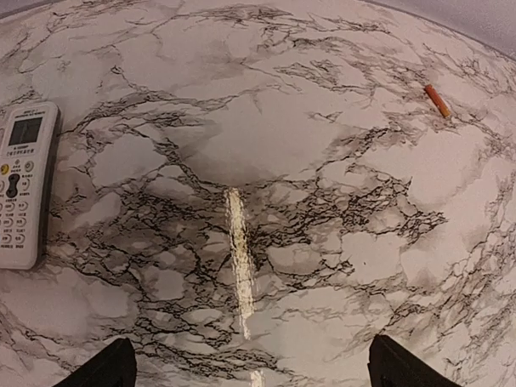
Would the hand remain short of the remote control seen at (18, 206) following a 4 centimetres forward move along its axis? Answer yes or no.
yes
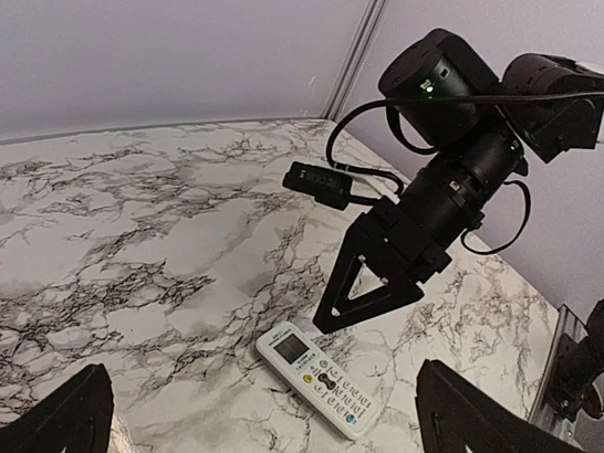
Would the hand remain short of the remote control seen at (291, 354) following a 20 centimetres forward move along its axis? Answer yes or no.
no
